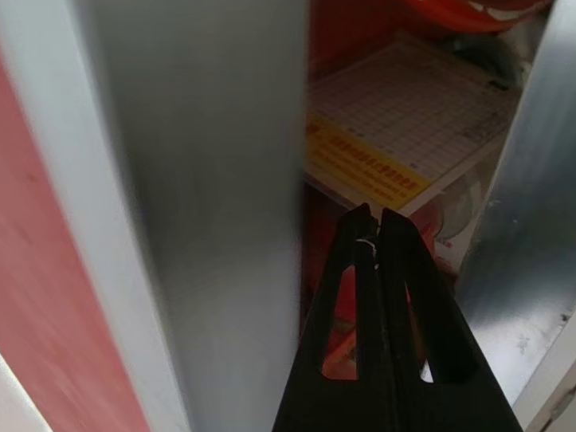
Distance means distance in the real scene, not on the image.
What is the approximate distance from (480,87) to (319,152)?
159 mm

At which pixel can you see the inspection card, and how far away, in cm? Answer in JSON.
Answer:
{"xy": [400, 130], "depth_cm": 35.2}

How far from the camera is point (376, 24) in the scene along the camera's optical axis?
0.430 meters

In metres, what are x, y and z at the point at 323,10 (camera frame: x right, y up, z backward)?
(0.026, 0.149, -0.385)

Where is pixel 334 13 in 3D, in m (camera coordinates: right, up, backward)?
(0.035, 0.151, -0.394)

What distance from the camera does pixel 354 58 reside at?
428 millimetres

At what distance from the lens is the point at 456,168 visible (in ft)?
1.057

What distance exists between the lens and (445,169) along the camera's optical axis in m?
0.321

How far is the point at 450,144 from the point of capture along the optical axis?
34.2 centimetres

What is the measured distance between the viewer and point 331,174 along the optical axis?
31.1 centimetres

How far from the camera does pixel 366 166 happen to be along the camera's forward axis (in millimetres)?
320

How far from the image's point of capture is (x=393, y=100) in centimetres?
38.2
